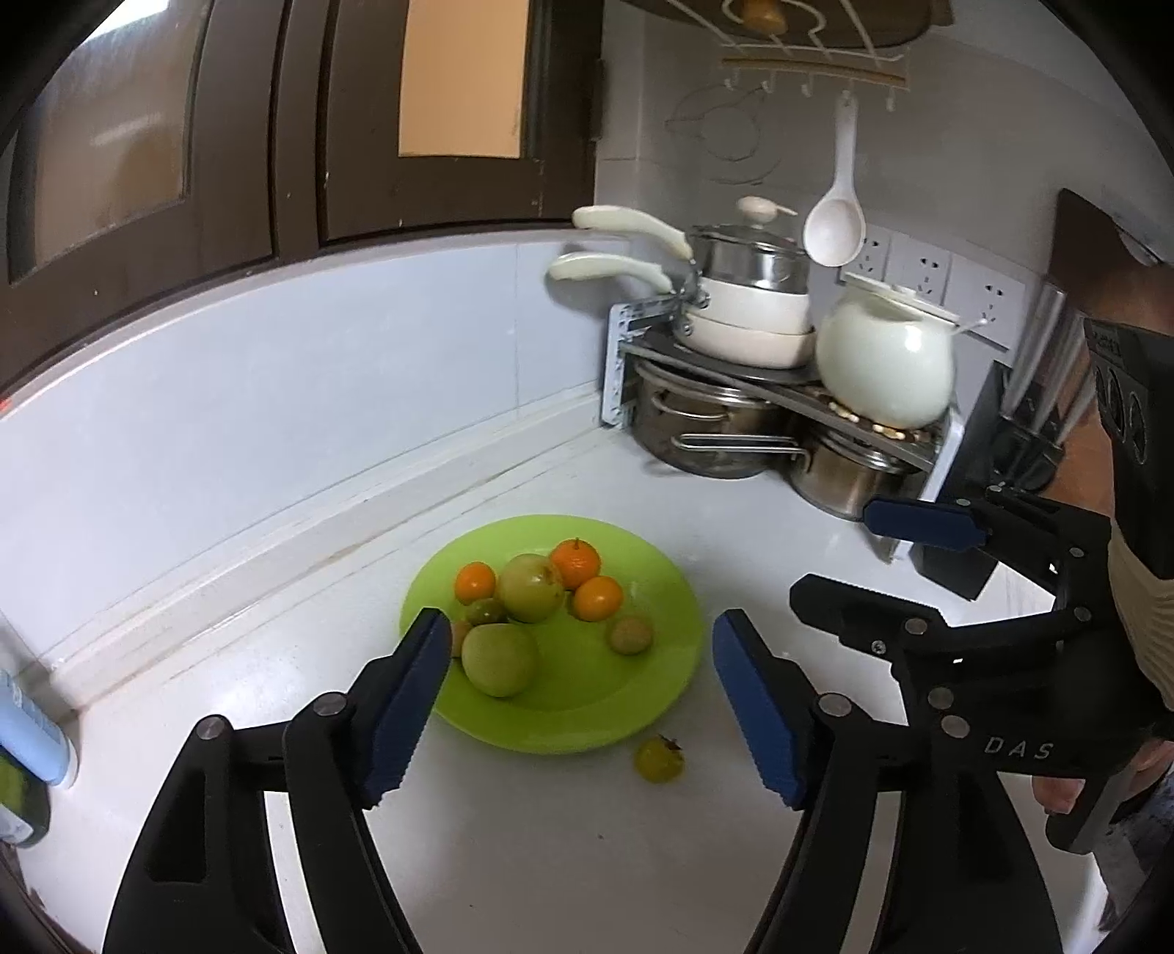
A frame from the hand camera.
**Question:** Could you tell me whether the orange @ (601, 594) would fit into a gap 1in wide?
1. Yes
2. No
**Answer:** 2

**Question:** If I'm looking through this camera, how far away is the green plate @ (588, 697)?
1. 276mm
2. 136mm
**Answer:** 1

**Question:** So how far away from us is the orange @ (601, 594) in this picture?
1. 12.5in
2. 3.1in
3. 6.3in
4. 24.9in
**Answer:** 1

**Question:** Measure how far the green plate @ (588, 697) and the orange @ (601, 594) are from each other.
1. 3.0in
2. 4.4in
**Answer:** 1

